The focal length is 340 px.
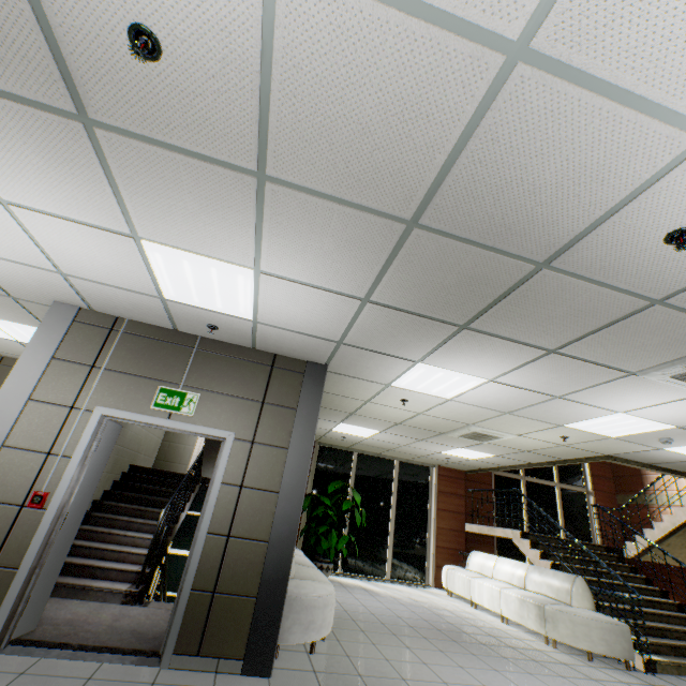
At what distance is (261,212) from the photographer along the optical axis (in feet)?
7.88

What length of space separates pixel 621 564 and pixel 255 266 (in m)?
10.7

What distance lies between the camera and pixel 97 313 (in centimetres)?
427

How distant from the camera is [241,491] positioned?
3898mm

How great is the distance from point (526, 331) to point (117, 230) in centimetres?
370

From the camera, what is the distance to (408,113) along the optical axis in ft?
5.44

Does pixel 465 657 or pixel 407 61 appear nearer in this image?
pixel 407 61

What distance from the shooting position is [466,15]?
1312mm

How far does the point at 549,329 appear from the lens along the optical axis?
3.14 meters

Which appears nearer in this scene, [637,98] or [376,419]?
[637,98]

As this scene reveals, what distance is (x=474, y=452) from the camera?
8.49m

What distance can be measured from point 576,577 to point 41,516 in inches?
331

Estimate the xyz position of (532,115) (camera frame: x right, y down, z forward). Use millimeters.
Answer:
(875, -1053, 1586)

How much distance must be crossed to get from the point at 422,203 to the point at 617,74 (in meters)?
0.99

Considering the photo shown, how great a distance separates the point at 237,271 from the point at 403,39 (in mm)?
2128

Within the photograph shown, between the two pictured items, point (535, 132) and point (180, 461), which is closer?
point (535, 132)

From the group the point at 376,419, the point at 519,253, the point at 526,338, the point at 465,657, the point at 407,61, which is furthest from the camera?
the point at 376,419

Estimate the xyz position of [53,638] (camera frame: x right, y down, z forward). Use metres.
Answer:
(-2.84, 2.90, 3.37)

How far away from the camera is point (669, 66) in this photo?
1.36 m

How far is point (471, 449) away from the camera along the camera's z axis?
26.9 ft

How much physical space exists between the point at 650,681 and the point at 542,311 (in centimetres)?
622

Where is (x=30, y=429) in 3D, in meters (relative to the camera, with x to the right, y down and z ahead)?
(-3.31, 0.91, 3.64)

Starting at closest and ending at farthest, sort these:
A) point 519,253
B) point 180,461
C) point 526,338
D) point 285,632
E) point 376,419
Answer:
1. point 519,253
2. point 526,338
3. point 285,632
4. point 376,419
5. point 180,461
